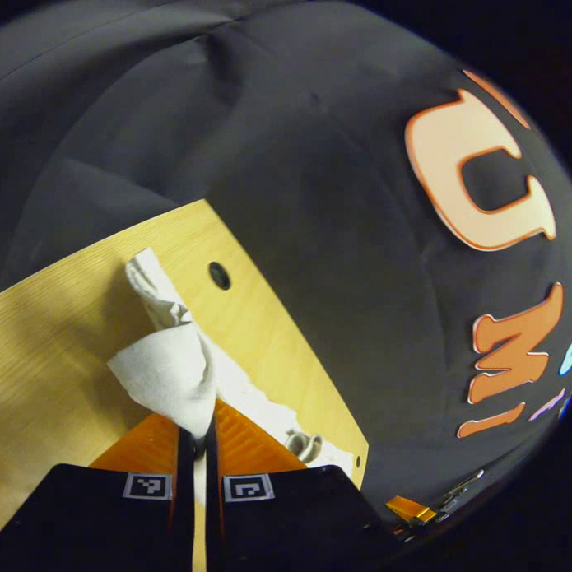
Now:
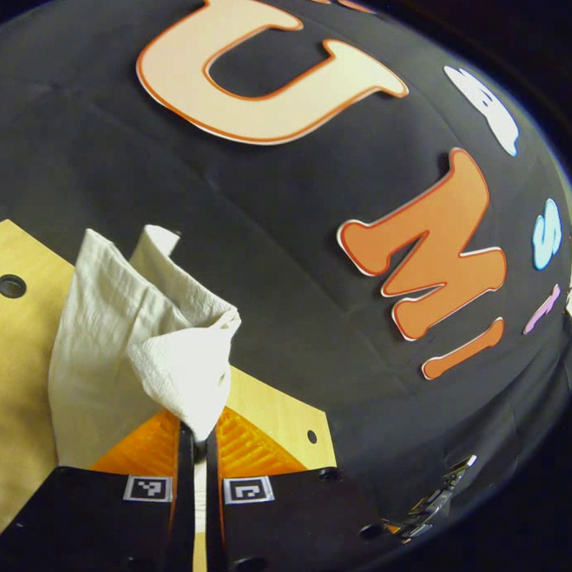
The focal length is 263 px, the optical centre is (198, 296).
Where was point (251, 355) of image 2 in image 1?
[363, 385]
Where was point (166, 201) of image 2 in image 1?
[383, 256]
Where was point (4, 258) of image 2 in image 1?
[210, 242]
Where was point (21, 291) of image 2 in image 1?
[227, 284]
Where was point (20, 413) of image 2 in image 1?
hidden
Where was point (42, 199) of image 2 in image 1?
[271, 201]
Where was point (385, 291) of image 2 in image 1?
[478, 365]
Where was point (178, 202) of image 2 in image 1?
[391, 261]
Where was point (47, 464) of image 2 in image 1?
hidden
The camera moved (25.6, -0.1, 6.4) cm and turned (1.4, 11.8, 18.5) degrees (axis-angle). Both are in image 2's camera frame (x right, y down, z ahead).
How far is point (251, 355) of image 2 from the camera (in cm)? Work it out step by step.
Match in image 1: (363, 385)
Lens distortion: too large to triangulate
Estimated depth ≈ 56.8 cm
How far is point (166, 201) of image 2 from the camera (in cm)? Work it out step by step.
Match in image 1: (383, 256)
Lens distortion: too large to triangulate
Estimated depth ≈ 35.9 cm
